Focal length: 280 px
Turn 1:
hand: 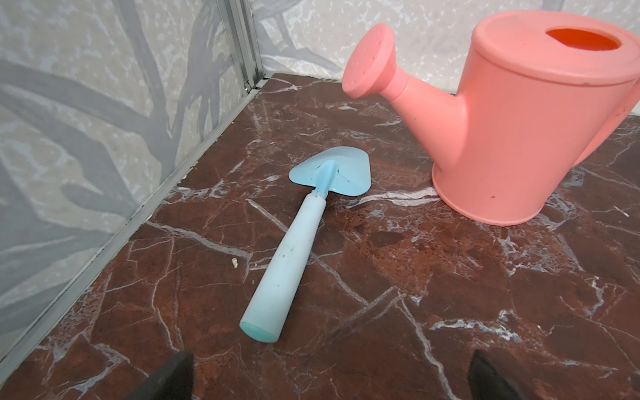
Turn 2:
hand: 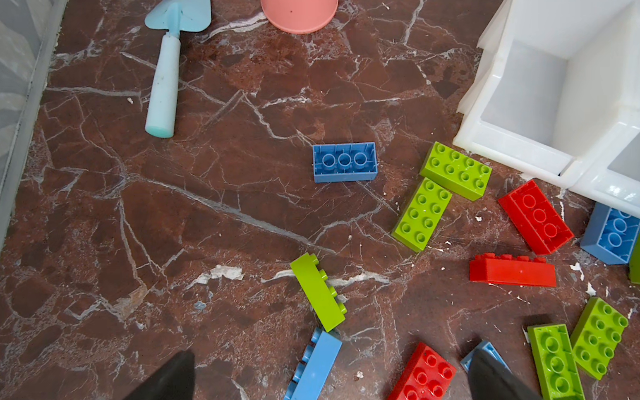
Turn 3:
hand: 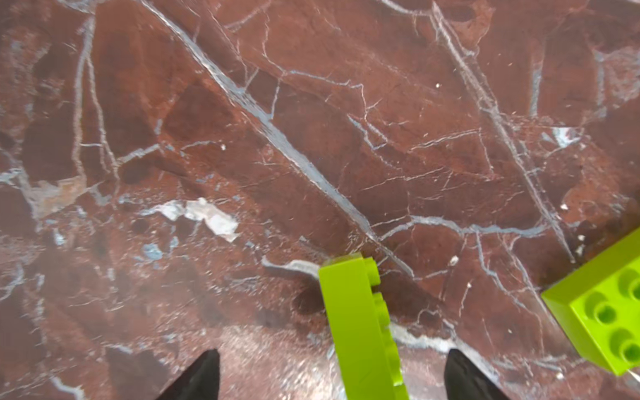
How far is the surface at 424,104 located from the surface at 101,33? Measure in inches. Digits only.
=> 7.5
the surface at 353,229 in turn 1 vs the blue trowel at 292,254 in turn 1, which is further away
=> surface at 353,229 in turn 1
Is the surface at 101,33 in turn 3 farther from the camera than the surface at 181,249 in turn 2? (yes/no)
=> no
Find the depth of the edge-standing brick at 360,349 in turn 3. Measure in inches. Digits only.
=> 4.2
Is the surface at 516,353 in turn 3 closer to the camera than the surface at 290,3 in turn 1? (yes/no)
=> yes
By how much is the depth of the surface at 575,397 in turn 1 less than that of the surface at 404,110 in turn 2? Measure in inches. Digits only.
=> 6.8
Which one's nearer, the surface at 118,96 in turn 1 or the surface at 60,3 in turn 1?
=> surface at 60,3 in turn 1
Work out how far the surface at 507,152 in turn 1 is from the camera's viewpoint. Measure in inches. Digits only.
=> 7.2
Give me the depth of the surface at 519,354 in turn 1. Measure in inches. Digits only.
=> 6.5
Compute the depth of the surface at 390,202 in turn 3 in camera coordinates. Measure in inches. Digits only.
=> 5.6
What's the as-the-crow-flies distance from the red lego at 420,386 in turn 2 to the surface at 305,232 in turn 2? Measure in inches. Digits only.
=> 6.6
